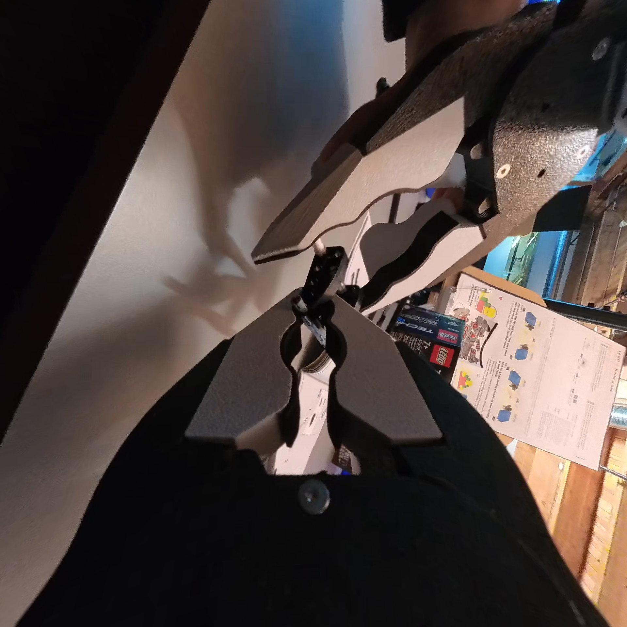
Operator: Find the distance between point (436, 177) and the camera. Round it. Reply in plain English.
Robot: I'd estimate 11 centimetres.
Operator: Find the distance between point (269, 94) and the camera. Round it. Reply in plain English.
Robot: I'd estimate 13 centimetres.
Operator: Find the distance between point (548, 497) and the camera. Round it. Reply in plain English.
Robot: I'd estimate 475 centimetres.
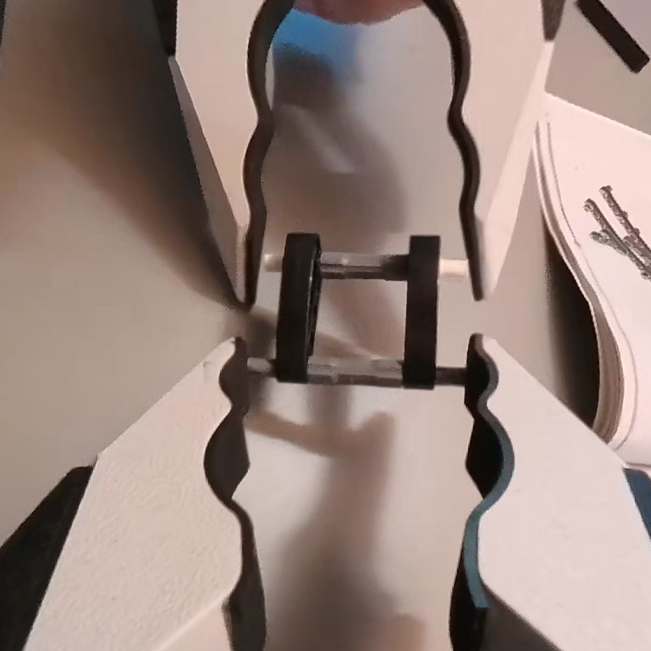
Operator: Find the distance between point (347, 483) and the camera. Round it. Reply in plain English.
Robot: I'd estimate 16 centimetres.
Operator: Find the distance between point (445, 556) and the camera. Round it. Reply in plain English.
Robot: I'd estimate 16 centimetres.
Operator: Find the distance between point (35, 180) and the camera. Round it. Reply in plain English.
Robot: I'd estimate 17 centimetres.
